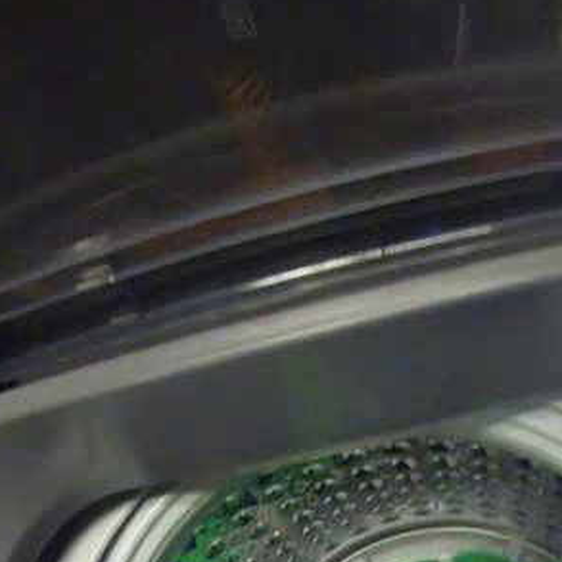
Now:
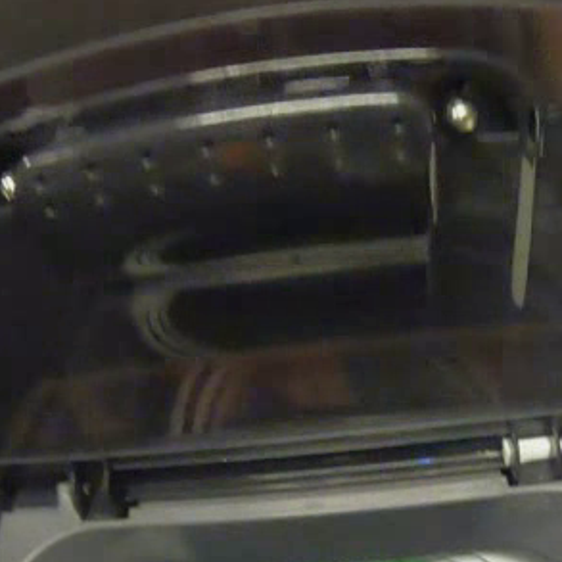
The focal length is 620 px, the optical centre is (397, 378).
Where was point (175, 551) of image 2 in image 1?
[94, 460]
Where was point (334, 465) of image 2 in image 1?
[297, 265]
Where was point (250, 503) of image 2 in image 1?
[172, 355]
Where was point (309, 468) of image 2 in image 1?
[257, 279]
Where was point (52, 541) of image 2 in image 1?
out of view
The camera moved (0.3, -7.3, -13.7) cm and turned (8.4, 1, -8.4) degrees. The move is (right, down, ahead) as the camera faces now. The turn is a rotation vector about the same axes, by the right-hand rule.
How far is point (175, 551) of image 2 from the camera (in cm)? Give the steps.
Match in image 1: (94, 460)
Lens distortion: too large to triangulate
Depth ≈ 35.7 cm
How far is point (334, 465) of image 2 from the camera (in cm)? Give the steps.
Match in image 1: (297, 265)
Lens distortion: too large to triangulate
Depth ≈ 33.9 cm
